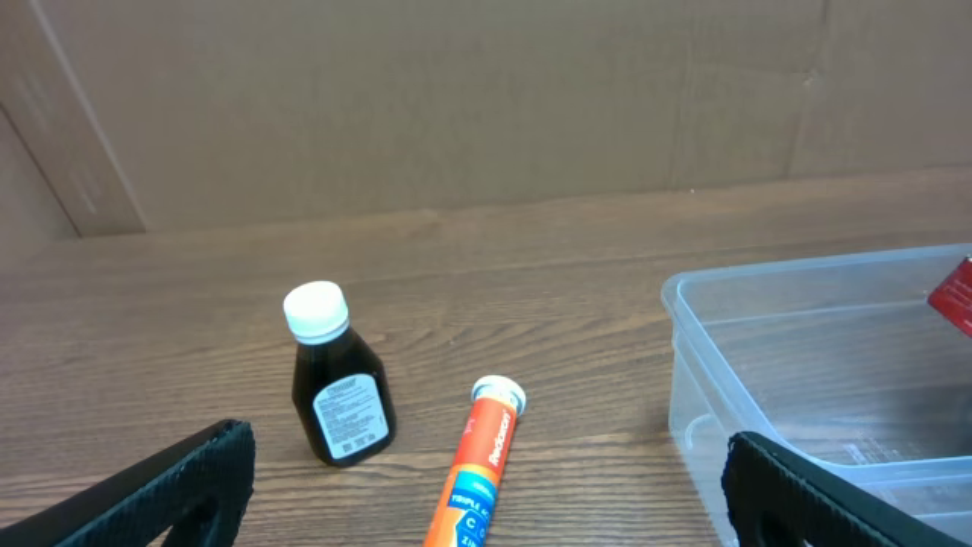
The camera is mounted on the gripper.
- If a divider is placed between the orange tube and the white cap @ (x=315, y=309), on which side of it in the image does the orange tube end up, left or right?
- right
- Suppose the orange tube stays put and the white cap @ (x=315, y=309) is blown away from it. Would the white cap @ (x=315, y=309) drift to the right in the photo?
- no
